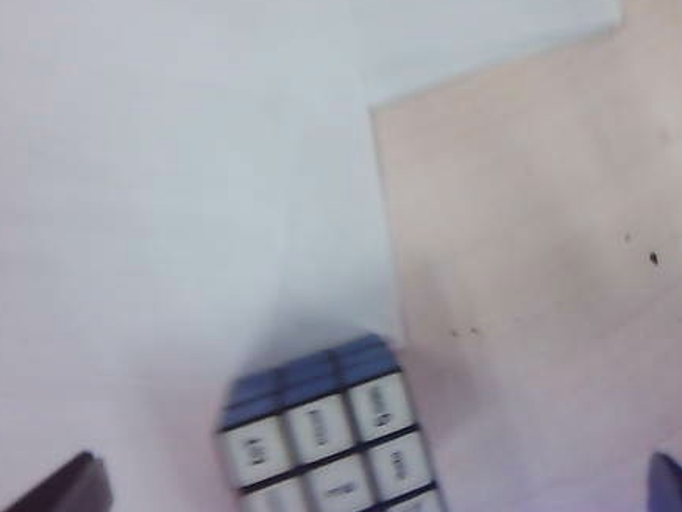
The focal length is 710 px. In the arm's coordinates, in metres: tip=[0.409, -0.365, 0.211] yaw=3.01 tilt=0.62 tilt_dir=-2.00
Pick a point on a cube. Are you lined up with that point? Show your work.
Cube: at (336, 462)
Going straight down, the gripper lands at: (315, 315)
Error right in the image ≈ 0.006 m
Error up in the image ≈ -0.037 m
Image right, in the arm's axes = (cos(yaw), sin(yaw)) = (cos(3.01), sin(3.01)) = (-0.991, 0.131)
Image up, in the arm's axes = (-sin(yaw), cos(yaw)) = (-0.131, -0.991)
Move = error right · image right + error up · image up = 0.006 · (-0.991, 0.131) + (-0.037) · (-0.131, -0.991) = (-0.001, 0.037) m
Target = tip + move = (0.409, -0.365) + (-0.001, 0.037) = (0.408, -0.328) m
Length of the move = √((-0.001)² + 0.037²) = 0.037 m
Lined up (within 0.02 m)? 0.037 ≥ 0.02, so no
